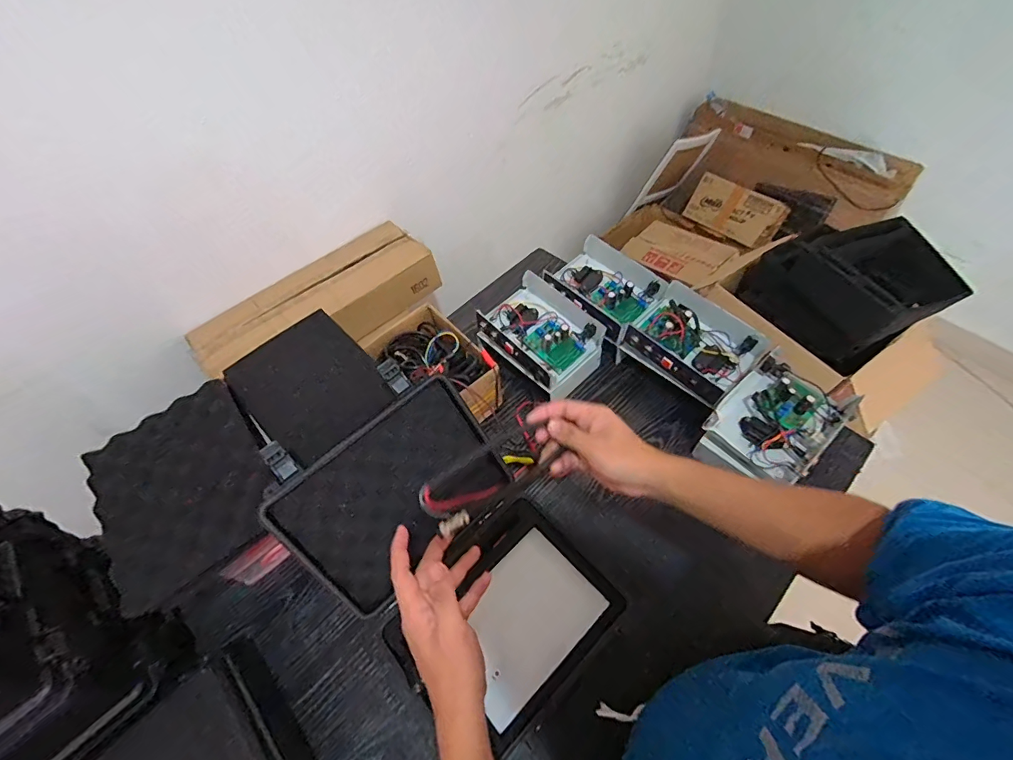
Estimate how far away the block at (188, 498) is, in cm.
60.1
